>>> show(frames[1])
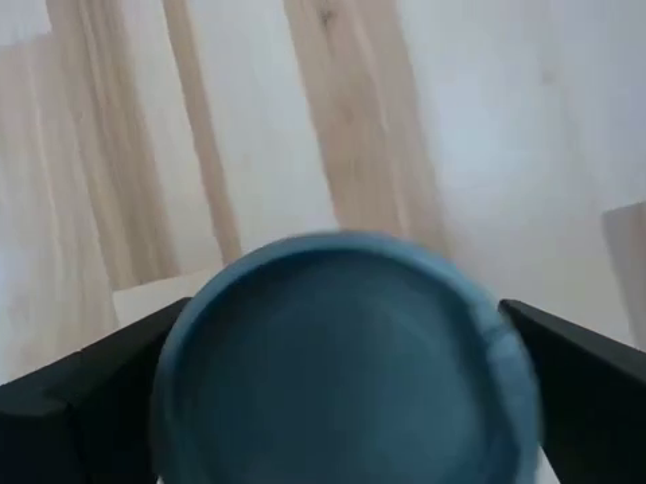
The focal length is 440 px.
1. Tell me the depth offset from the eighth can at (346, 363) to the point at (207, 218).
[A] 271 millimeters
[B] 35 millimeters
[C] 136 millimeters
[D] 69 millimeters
[D]
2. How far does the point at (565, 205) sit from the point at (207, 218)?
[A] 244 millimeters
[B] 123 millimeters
[B]
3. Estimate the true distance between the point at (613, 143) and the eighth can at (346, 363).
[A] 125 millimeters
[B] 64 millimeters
[A]
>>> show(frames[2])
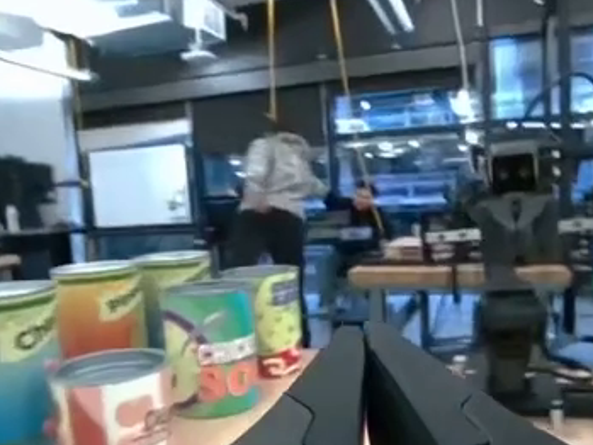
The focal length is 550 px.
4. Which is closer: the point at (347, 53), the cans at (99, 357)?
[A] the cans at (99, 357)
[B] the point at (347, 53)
[A]
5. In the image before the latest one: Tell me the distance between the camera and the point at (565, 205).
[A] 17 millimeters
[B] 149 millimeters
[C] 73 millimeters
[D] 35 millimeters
[B]
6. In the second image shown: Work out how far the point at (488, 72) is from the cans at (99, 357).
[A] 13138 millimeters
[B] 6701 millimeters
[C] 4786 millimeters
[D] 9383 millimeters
[C]
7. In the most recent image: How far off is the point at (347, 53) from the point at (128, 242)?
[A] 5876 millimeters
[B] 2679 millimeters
[B]
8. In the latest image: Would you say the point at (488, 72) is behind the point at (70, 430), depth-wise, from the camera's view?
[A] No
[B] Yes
[B]
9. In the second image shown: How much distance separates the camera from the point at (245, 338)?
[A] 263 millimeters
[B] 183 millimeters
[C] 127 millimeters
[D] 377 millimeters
[D]
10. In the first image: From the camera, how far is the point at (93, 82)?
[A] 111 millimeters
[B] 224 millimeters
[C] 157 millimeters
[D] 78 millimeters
[C]
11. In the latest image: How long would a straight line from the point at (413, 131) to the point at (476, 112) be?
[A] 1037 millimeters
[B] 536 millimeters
[B]
